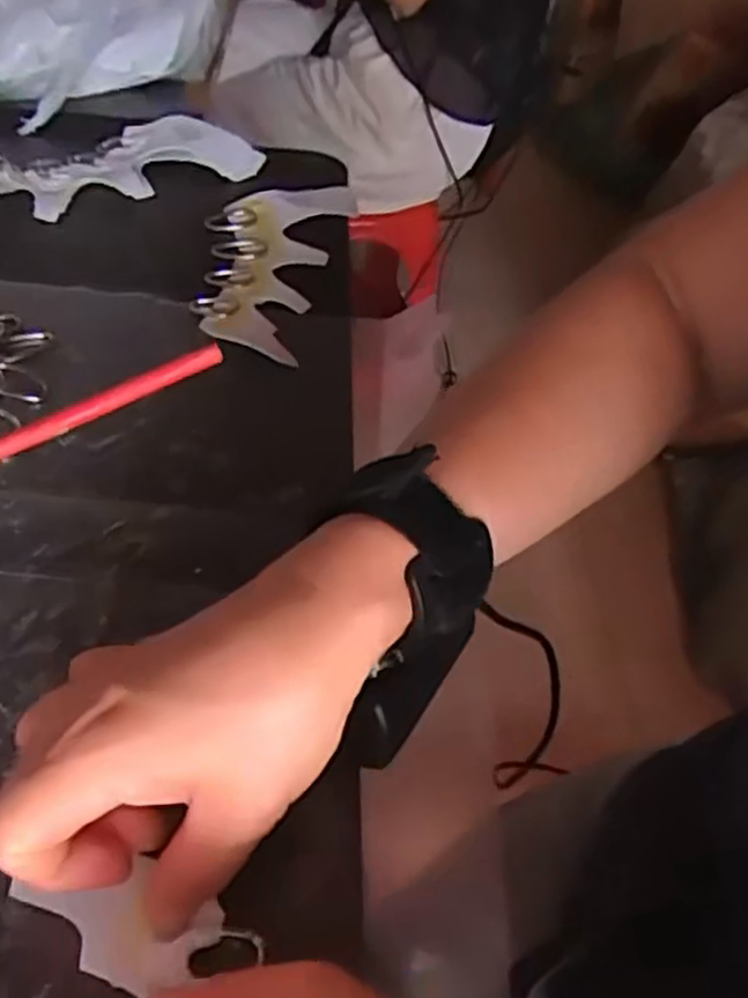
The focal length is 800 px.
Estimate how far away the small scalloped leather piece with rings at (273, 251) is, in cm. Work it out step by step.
Opposite edges: (339, 185), (273, 363)
Physical size ≈ 11.5 cm
Apparent size = √((339 − 273)² + (363 − 185)²) = 190 px
Distance from the camera = focal length × physical size ÷ apparent size = 800 × 11.5 ÷ 190 = 48.4 cm
